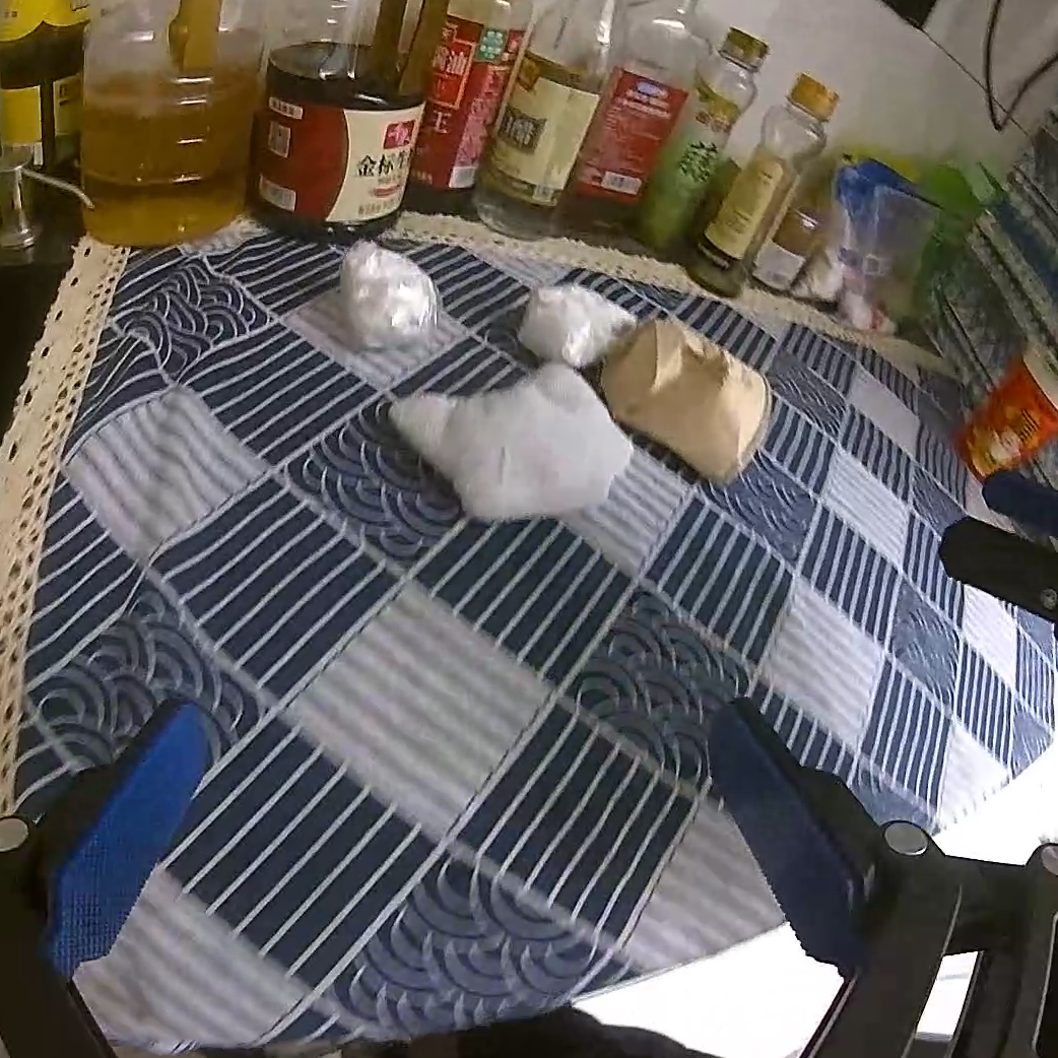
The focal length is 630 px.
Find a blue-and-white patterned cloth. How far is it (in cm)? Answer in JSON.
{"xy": [455, 809], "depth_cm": 20.6}
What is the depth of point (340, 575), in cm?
24.6
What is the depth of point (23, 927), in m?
0.05
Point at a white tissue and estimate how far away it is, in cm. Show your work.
Pixel: (573, 323)
Endpoints: (529, 301), (608, 349)
Size in pixels = √((608 − 529)² + (349 − 301)²) = 92 px
Physical size ≈ 5.0 cm
Distance from the camera = focal length × physical size / size in pixels = 630 × 5.0 / 92 = 34.2 cm
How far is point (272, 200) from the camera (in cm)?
34.1
